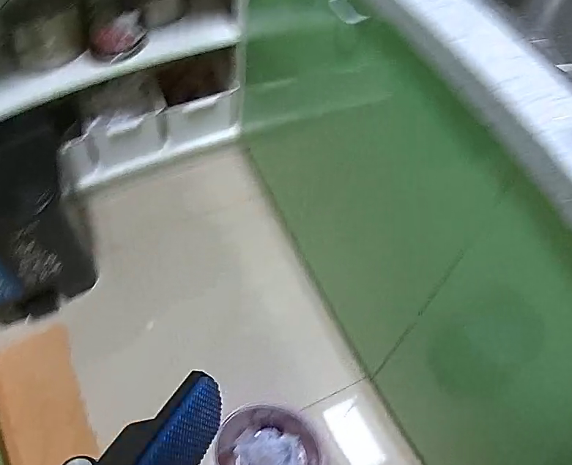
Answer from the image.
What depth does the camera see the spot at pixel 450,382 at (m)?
0.626 m.
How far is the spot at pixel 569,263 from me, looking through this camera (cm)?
33.0 cm.
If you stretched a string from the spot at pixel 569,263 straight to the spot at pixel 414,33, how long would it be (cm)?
27.6 cm.
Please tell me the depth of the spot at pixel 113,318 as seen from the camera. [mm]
1090 mm.
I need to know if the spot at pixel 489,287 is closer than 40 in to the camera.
Yes.
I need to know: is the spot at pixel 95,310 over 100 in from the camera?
No.
